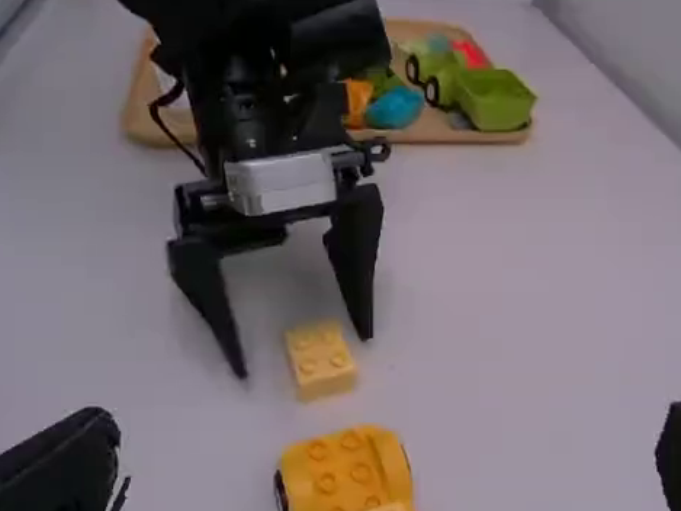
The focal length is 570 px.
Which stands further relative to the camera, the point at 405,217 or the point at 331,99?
the point at 405,217

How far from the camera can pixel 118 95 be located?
1.775ft

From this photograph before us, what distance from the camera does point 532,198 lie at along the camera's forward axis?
0.467m

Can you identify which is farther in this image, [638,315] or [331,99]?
[638,315]

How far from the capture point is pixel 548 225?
0.441m

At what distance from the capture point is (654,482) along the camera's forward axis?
0.290 meters

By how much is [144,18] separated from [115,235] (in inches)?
6.46

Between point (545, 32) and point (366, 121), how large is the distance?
396 millimetres

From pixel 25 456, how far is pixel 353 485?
202 mm

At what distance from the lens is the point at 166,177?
1.486ft

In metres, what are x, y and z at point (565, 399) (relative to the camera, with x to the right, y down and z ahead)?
(0.131, 0.084, 0.324)

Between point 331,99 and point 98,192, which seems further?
point 98,192

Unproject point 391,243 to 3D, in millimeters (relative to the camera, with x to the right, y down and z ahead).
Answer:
(37, -9, 414)

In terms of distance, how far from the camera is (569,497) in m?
0.283

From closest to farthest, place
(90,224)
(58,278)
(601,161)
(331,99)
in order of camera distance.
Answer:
1. (331,99)
2. (58,278)
3. (90,224)
4. (601,161)

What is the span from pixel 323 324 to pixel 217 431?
80 mm

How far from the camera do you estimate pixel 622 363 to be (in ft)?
1.133

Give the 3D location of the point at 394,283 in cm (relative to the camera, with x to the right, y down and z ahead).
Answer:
(3.7, 1.9, 38.5)

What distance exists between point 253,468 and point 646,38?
2.052 feet

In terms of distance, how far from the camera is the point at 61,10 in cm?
67.3

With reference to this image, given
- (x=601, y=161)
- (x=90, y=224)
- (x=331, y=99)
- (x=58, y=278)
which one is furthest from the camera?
(x=601, y=161)

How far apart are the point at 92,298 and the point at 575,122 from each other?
47.7cm

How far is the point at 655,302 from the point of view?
0.386m
